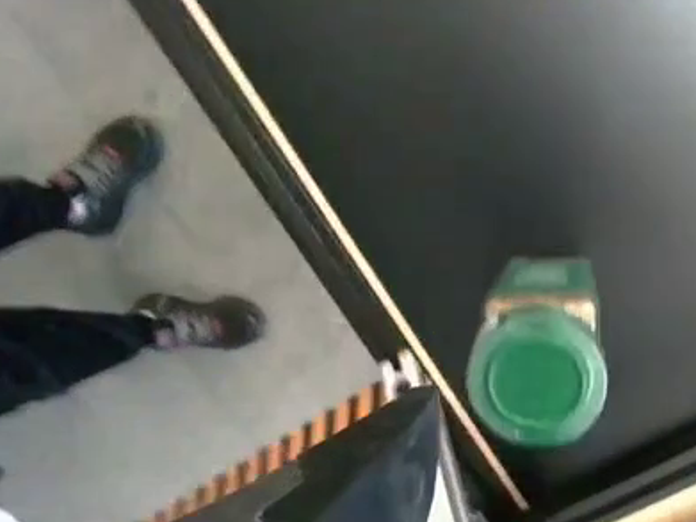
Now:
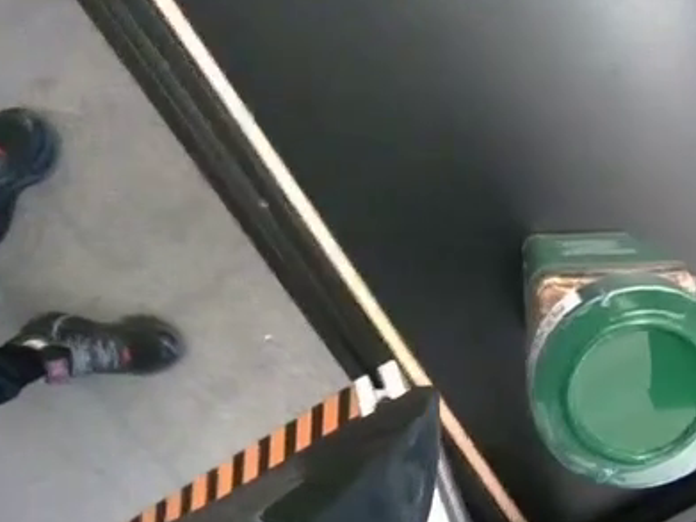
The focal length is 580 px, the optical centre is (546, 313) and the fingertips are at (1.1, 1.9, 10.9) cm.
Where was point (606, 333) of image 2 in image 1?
[509, 347]
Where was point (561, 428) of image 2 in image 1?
[485, 406]
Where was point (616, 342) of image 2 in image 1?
[516, 353]
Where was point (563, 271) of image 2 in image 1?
[500, 299]
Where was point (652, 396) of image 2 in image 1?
[542, 387]
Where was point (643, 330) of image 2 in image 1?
[534, 346]
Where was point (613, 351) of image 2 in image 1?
[513, 359]
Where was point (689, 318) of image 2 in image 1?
[569, 338]
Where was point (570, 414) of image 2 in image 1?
[491, 396]
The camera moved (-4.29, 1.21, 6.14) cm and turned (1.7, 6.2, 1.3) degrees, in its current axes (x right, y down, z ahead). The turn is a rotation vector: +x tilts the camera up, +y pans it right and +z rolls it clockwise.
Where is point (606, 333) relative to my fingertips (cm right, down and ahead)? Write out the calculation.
Same point in image 1: (509, 347)
Lens distortion: small
Corrected for the turn = (509, 347) rotated by (-1.7, -6.2, -1.3) degrees = (446, 366)
Shift in x = 446 - 606 = -160 px
Pixels from centre = 446 - 546 = -100 px
Depth = (focal length * move right - pixels from centre * move ahead) / shift = (580 * (-4.29) - (-100) * 6.14) / (-160) = (-2488.2 - (-614)) / (-160) = -1874.2 / (-160) = 11.7 cm
Right of the camera = (x - centre x) * depth / focal length = (606 - 546) * 11.7 / 580 = 1.2 cm
Down from the camera = (y - centre y) * depth / focal length = (333 - 313) * 11.7 / 580 = 0.4 cm
From the fingertips = (right, down, depth) - fingertips = (1.2, 0.4, 11.7) - (1.1, 1.9, 10.9) = (0.1, -1.5, 0.8) cm
Between the fingers? maybe
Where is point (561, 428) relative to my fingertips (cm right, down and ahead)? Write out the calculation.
Same point in image 1: (485, 406)
Lens distortion: small
Corrected for the turn = (485, 406) rotated by (-1.7, -6.2, -1.3) degrees = (422, 428)
Shift in x = 422 - 561 = -139 px
Pixels from centre = 422 - 546 = -124 px
Depth = (focal length * move right - pixels from centre * move ahead) / shift = (580 * (-4.29) - (-124) * 6.14) / (-139) = (-2488.2 - (-761.36)) / (-139) = -1726.84 / (-139) = 12.4 cm
Right of the camera = (x - centre x) * depth / focal length = (561 - 546) * 12.4 / 580 = 0.3 cm
Down from the camera = (y - centre y) * depth / focal length = (428 - 313) * 12.4 / 580 = 2.5 cm
From the fingertips = (right, down, depth) - fingertips = (0.3, 2.5, 12.4) - (1.1, 1.9, 10.9) = (-0.8, 0.6, 1.5) cm
Between the fingers? maybe
